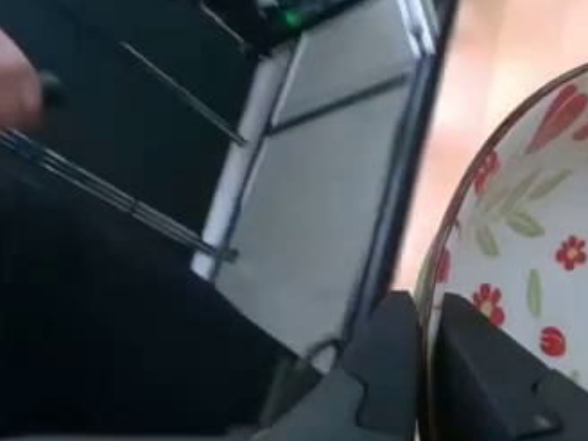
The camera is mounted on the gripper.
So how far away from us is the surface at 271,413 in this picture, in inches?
roughly 11.7 in

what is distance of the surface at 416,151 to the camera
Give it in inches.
roughly 15.6 in

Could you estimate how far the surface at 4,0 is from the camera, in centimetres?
roughly 210.1 cm

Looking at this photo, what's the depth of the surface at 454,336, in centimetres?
roughly 8.4 cm

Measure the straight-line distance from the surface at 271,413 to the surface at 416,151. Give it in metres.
roughly 0.201 m

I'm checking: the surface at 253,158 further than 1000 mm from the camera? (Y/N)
Y

